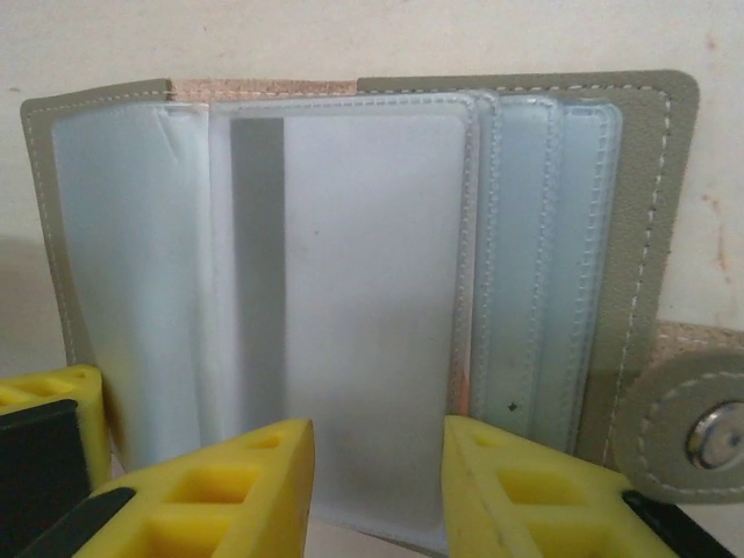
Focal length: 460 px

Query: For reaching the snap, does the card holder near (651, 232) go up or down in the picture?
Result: down
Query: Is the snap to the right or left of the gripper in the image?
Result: right
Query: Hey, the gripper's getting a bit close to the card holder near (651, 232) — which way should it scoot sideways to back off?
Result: left
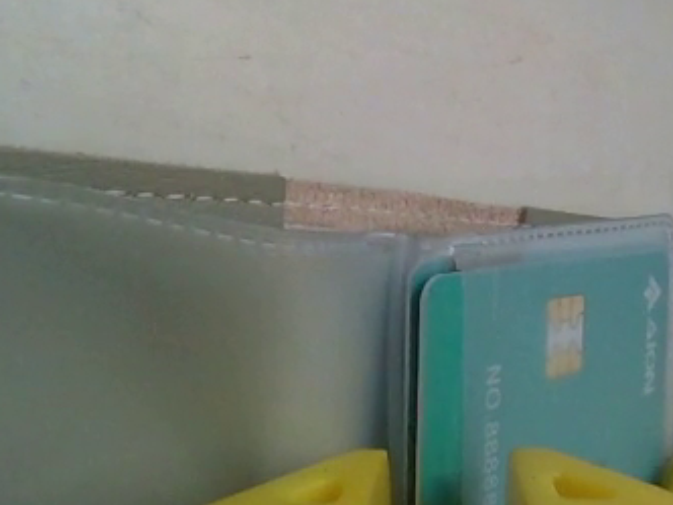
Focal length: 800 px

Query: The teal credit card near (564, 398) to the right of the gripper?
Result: yes
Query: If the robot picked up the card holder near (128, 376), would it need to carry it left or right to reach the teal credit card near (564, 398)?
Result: right
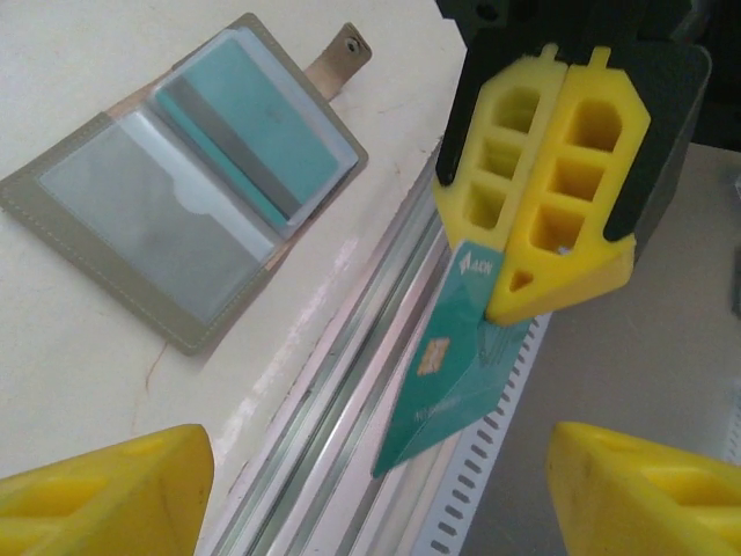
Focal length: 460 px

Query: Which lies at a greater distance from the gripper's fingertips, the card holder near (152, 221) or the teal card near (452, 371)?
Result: card holder
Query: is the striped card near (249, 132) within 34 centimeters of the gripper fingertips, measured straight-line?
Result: yes
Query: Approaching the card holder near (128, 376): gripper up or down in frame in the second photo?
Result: up
